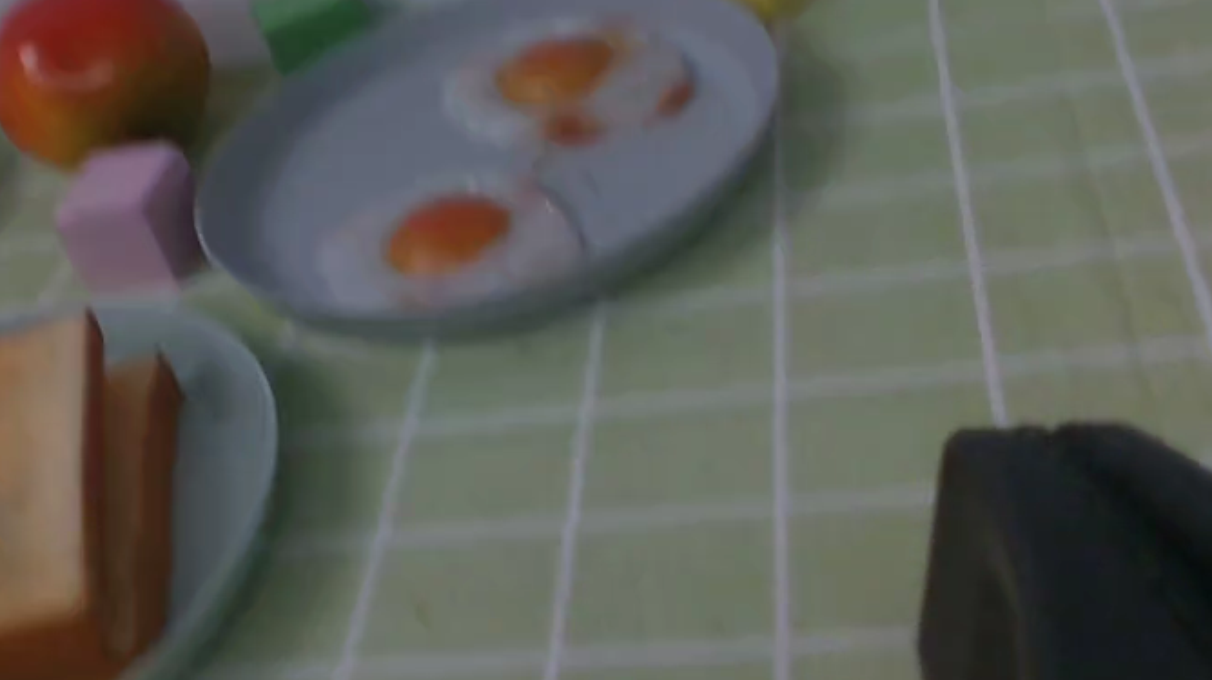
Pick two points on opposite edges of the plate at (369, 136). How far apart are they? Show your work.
Physical size ~ 18.1 cm
Opposite edges: (204, 245), (777, 77)
Apparent size = sqrt((777 - 204)**2 + (245 - 77)**2) = 597 px
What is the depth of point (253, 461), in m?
0.426
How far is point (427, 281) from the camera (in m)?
0.472
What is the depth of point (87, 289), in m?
0.542
